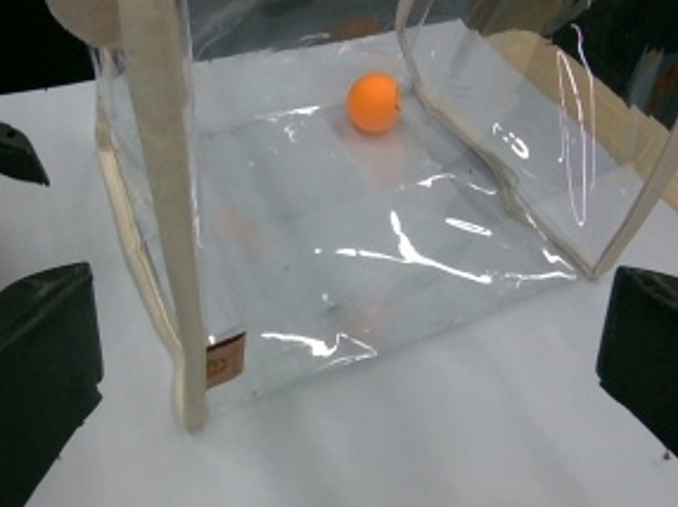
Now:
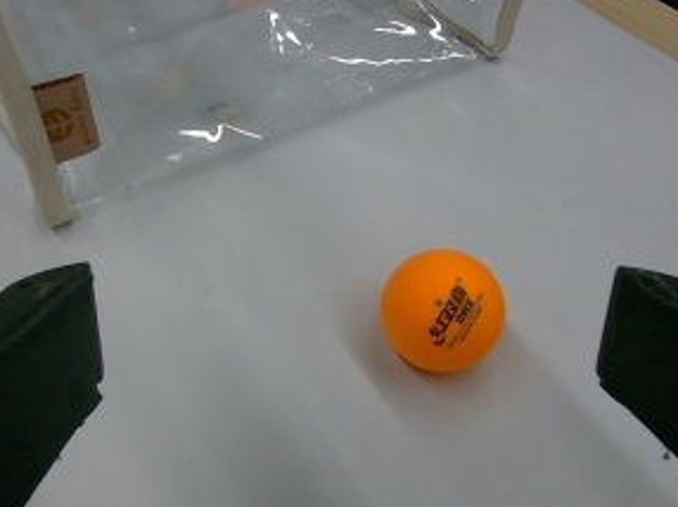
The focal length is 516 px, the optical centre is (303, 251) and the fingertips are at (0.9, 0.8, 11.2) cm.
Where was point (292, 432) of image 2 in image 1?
out of view
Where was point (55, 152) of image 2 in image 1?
[208, 381]
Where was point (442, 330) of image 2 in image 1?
out of view
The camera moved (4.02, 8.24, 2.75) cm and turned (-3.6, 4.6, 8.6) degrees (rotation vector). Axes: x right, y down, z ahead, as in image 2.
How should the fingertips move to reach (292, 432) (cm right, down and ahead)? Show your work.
Same point in image 1: out of view, so can't triangulate
Depth ≈ 16.3 cm
Right of the camera = (x - centre x) × depth / focal length = (292 - 303) × 16.3 / 516 = -0.3 cm
Down from the camera = (y - centre y) × depth / focal length = (432 - 251) × 16.3 / 516 = 5.7 cm
Offset = (right, down, depth) - fingertips = (-0.3, 5.7, 16.3) - (0.9, 0.8, 11.2) = (-1.2, 4.9, 5.1) cm
Between the fingers? no
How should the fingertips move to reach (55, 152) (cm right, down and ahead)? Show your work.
Same point in image 1: (208, 381)
Lens distortion: small
Corrected for the turn = (208, 381) rotated by (3.6, -4.6, -8.6) degrees = (185, 365)
Parallax in y = 365 - 152 = 213 px
Pixels from centre = 365 - 251 = 114 px
Depth = (focal length × move down - pixels from centre × move ahead) / parallax = (516 × 8.24 - 114 × 2.75) / 213 = (4251.84 - 313.5) / 213 = 3938.34 / 213 = 18.5 cm
Right of the camera = (x - centre x) × depth / focal length = (55 - 303) × 18.5 / 516 = -8.9 cm
Down from the camera = (y - centre y) × depth / focal length = (152 - 251) × 18.5 / 516 = -3.5 cm
Offset = (right, down, depth) - fingertips = (-8.9, -3.5, 18.5) - (0.9, 0.8, 11.2) = (-9.8, -4.3, 7.3) cm
Between the fingers? no
